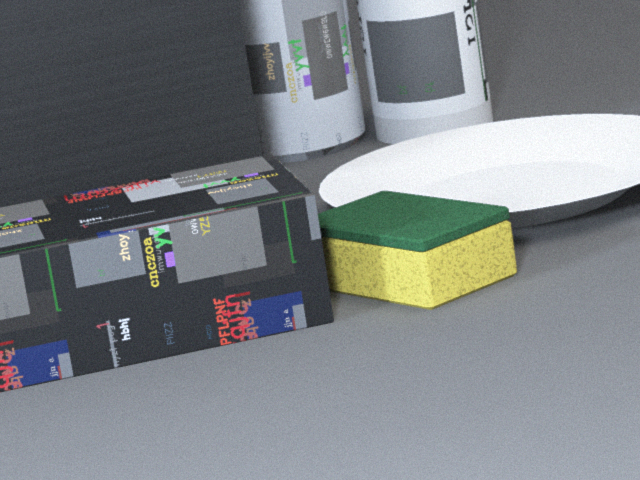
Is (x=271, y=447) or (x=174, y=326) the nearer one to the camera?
(x=271, y=447)

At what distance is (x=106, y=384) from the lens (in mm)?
1064

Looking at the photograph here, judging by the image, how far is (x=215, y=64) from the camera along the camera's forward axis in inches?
49.14

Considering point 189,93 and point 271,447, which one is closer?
point 271,447

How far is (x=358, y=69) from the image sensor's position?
1.654 m

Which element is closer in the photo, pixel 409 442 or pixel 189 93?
pixel 409 442

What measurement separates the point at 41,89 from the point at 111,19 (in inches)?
1.95

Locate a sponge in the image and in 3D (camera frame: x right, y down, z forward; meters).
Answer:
(416, 248), at (0.043, 0.004, 1.090)

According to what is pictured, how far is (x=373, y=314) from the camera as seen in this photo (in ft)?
3.624

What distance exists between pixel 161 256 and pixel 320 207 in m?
0.242

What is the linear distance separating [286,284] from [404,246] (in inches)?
2.18

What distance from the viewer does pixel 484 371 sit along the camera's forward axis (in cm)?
100.4

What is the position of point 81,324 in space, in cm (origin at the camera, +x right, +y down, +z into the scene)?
(-10.4, 3.7, 107.6)

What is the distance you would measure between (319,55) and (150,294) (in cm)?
35.5

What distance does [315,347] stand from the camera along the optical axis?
107.0 centimetres

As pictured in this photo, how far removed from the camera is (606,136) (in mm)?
1311

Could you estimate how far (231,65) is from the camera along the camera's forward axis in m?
1.251

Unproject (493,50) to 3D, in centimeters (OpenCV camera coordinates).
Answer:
(11.6, -12.7, 164.7)
